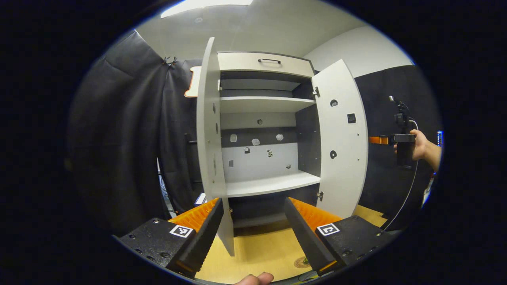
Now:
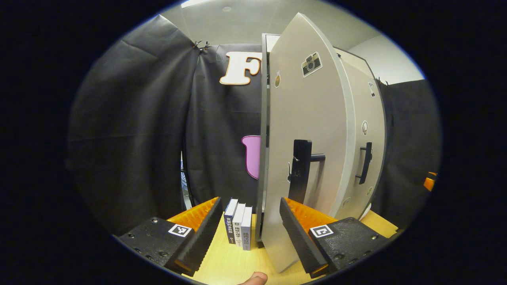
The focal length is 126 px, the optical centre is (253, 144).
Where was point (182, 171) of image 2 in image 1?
[159, 174]
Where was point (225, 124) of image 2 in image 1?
[191, 131]
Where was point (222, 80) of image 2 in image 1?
[186, 94]
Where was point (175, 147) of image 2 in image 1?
[152, 153]
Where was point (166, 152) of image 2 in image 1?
[146, 157]
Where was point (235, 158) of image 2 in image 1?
hidden
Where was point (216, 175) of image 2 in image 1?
[188, 176]
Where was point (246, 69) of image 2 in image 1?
hidden
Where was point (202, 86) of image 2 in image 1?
[171, 100]
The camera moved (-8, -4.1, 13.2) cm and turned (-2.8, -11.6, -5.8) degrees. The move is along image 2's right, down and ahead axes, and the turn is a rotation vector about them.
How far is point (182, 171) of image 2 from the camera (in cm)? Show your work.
In image 1: (159, 174)
Lens distortion: too large to triangulate
Estimated depth ≈ 65.6 cm
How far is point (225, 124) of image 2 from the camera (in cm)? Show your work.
In image 1: (191, 131)
Lens distortion: too large to triangulate
Estimated depth ≈ 69.1 cm
